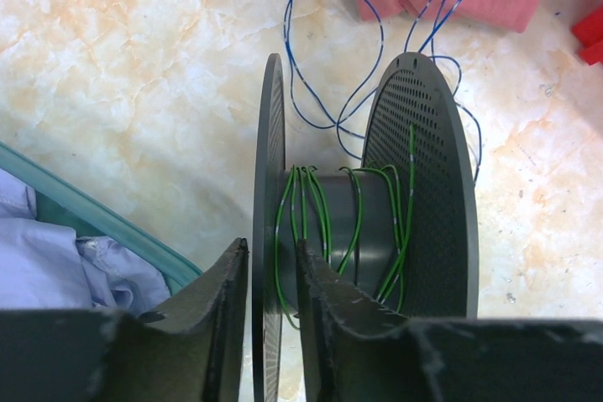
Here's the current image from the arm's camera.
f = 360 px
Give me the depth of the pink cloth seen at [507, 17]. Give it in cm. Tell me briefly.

Estimated at 26.7 cm.

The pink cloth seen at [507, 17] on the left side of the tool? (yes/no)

no

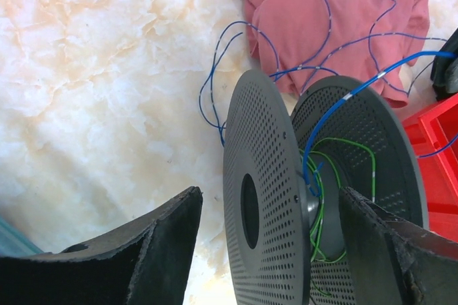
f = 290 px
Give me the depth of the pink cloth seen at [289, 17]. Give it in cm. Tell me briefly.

Estimated at 29.2 cm.

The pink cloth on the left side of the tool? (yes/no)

no

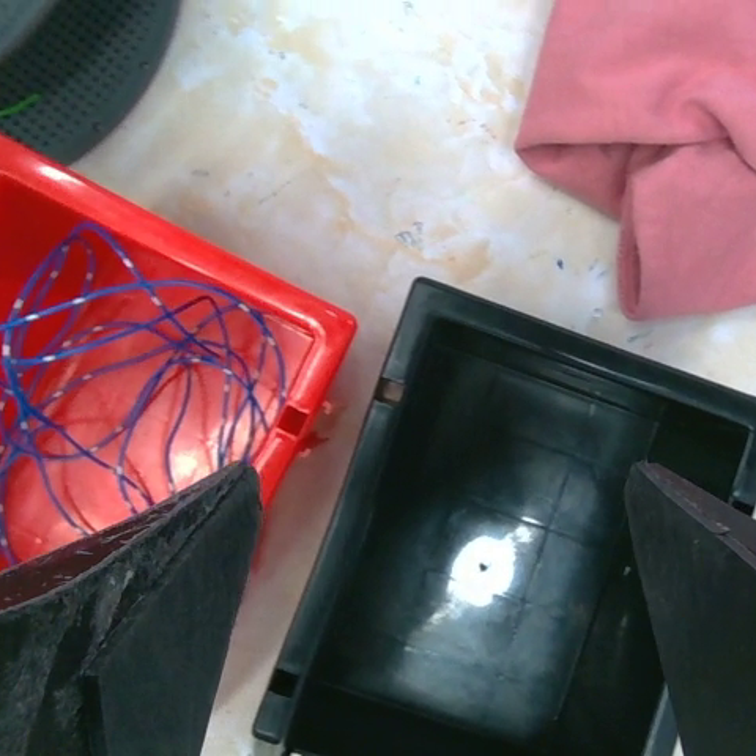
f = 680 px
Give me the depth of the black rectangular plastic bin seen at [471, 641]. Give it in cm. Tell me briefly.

Estimated at 27.4 cm.

